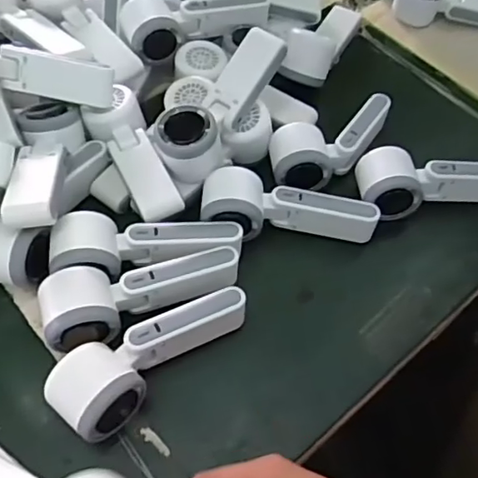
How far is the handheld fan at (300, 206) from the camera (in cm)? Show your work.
Opposite edges: (203, 190), (371, 238)
True size ≈ 16.5 cm
Apparent size = √((371 - 203)² + (238 - 190)²) = 175 px
Focal length ≈ 560 px
Distance = focal length × true size / apparent size = 560 × 16.5 / 175 = 52.8 cm
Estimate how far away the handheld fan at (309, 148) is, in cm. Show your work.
Opposite edges: (268, 155), (388, 112)
True size ≈ 13.3 cm
Apparent size = √((388 - 268)² + (155 - 112)²) = 127 px
Distance = focal length × true size / apparent size = 560 × 13.3 / 127 = 58.6 cm
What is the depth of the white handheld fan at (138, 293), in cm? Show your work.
Opposite edges: (40, 314), (237, 275)
True size ≈ 17.1 cm
Apparent size = √((237 - 40)² + (314 - 275)²) = 201 px
Distance = focal length × true size / apparent size = 560 × 17.1 / 201 = 47.6 cm
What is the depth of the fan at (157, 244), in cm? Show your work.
Opposite edges: (49, 236), (240, 250)
True size ≈ 17.2 cm
Apparent size = √((240 - 49)² + (250 - 236)²) = 192 px
Distance = focal length × true size / apparent size = 560 × 17.2 / 192 = 50.2 cm
